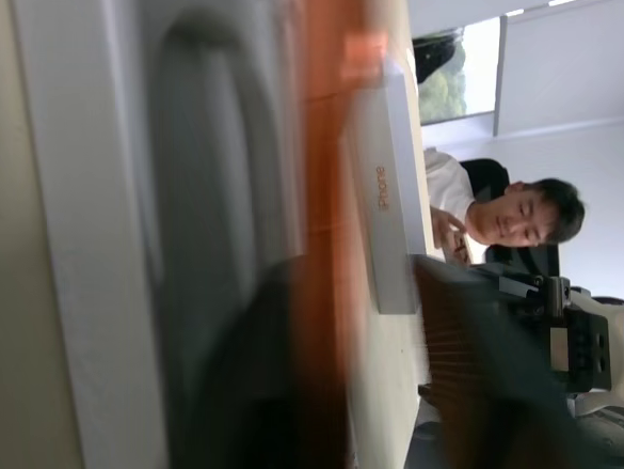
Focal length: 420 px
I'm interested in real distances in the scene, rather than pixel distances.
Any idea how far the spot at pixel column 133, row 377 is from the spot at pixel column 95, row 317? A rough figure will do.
12 mm

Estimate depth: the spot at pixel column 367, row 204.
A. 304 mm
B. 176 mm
A. 304 mm

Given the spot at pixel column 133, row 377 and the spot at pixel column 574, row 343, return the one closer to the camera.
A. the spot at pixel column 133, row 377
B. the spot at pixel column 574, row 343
A. the spot at pixel column 133, row 377

